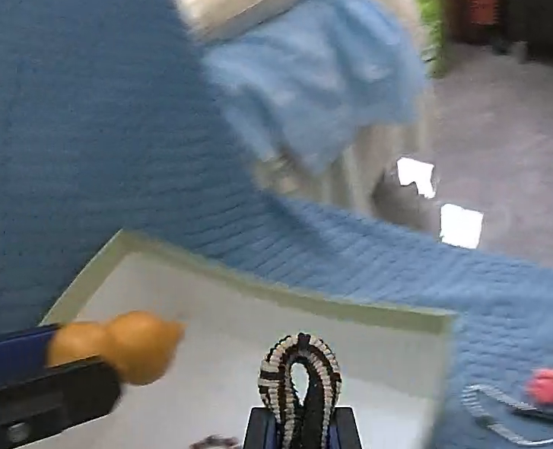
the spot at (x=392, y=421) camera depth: 28.3cm
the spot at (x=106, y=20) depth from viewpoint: 29.8cm
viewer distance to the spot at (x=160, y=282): 34.9cm
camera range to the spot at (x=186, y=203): 38.7cm
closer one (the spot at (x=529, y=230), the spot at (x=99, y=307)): the spot at (x=99, y=307)
